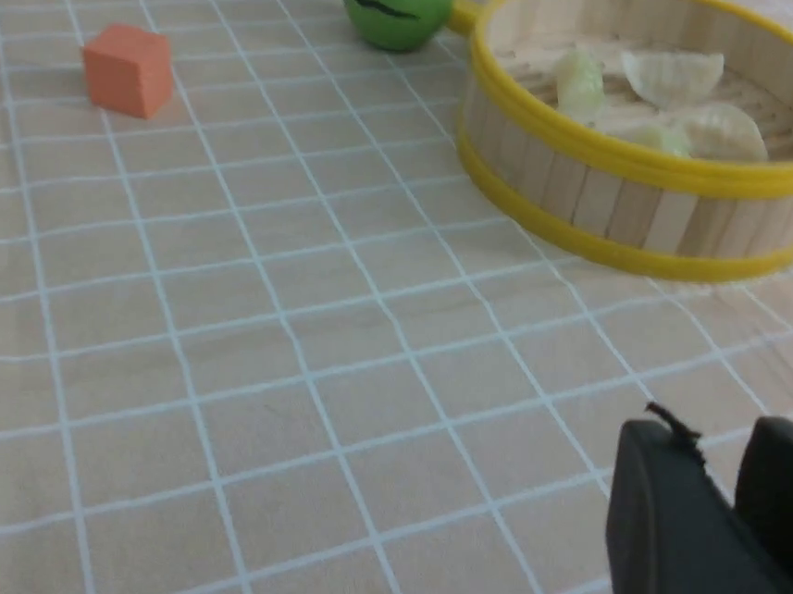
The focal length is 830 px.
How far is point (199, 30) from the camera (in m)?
0.569
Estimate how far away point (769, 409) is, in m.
0.374
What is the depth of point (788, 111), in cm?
51.6
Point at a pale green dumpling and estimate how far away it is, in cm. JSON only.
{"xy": [576, 69], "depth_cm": 48.3}
